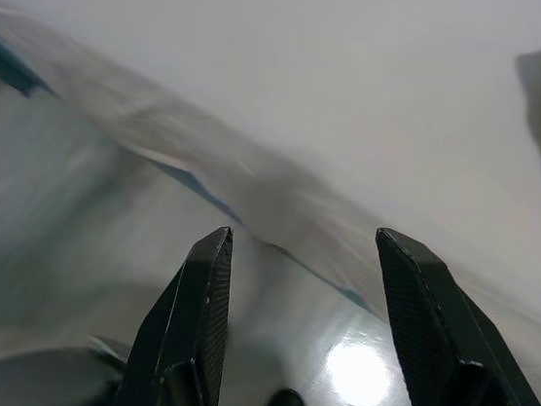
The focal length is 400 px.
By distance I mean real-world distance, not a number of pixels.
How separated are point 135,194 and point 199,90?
2.093 ft

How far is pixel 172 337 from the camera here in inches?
2.89

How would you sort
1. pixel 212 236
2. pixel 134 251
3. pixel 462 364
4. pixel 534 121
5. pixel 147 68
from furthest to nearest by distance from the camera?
pixel 134 251 > pixel 147 68 > pixel 534 121 > pixel 212 236 > pixel 462 364

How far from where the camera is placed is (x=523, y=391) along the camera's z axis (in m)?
0.064

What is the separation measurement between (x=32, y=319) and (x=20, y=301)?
0.174 ft

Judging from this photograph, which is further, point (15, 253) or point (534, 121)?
point (15, 253)

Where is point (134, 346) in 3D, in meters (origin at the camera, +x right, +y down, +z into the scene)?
(-0.024, 0.025, 0.071)

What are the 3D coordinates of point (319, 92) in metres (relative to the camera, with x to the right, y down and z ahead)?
(0.037, -0.083, 0.291)

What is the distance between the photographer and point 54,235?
92.3 cm

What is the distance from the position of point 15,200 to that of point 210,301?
3.404 feet

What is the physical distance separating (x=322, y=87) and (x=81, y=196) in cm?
80.0

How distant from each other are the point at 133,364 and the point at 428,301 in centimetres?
5.6

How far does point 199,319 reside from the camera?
78 mm

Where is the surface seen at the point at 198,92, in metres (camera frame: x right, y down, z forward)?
(-0.060, -0.093, 0.329)

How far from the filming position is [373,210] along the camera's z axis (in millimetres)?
274

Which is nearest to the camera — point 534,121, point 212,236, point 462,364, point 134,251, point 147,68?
point 462,364

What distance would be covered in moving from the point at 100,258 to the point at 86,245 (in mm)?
48

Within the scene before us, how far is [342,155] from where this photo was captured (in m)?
0.283

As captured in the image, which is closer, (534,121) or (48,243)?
(534,121)

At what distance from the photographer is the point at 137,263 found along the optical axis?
2.920ft

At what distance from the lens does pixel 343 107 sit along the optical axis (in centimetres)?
28.5

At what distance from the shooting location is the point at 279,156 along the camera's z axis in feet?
0.979

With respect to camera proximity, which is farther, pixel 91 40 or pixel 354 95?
pixel 91 40
